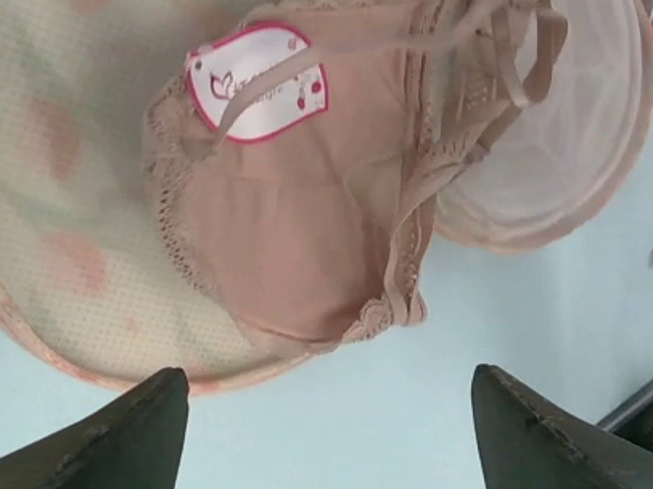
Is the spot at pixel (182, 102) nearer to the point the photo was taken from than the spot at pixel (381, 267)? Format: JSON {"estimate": true}
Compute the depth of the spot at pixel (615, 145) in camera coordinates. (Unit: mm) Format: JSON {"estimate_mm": 347}
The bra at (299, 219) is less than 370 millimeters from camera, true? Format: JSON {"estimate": true}
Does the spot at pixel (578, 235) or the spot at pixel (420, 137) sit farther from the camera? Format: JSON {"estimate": "spot at pixel (578, 235)"}
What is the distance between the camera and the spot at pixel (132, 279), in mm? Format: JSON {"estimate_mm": 251}
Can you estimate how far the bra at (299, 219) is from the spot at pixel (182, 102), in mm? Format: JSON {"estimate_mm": 67}
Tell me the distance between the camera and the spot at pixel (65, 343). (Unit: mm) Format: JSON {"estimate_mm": 242}
